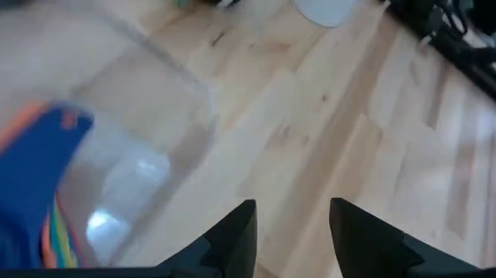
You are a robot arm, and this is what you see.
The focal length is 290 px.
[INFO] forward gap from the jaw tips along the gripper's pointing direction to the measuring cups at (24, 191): 0.05 meters.
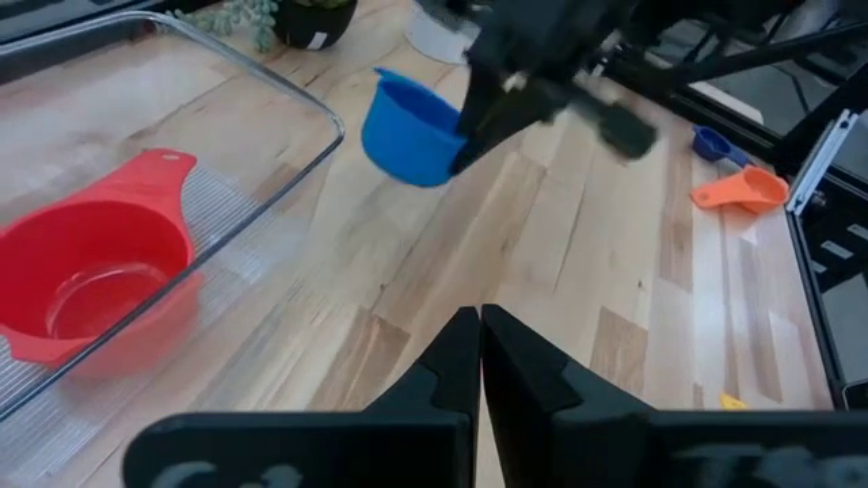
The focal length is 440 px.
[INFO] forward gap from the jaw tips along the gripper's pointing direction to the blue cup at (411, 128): 0.19 meters.
